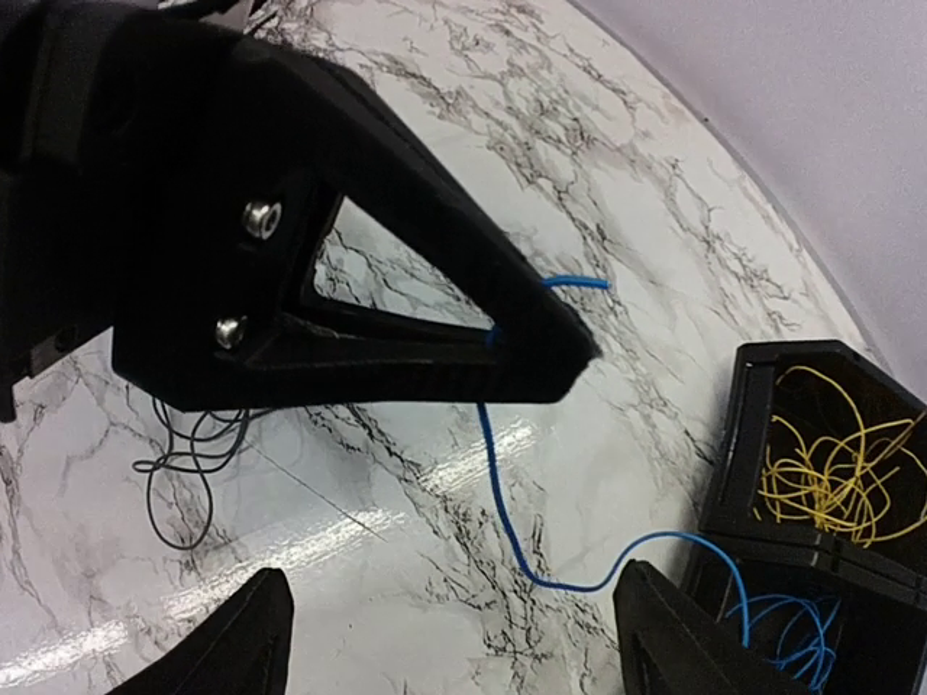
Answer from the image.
Quick one: lateral offset from the jaws to the black compartmented tray at <739, 521>? Report lengths in meters.
The left-right offset of the black compartmented tray at <739, 521> with respect to the end effector is 0.146 m right.
Quick check: fingertips to the black compartmented tray at <739, 521>, along the approach axis, how far? Report lengths in meters.
The gripper's remaining advance to be level with the black compartmented tray at <739, 521> is 0.091 m.
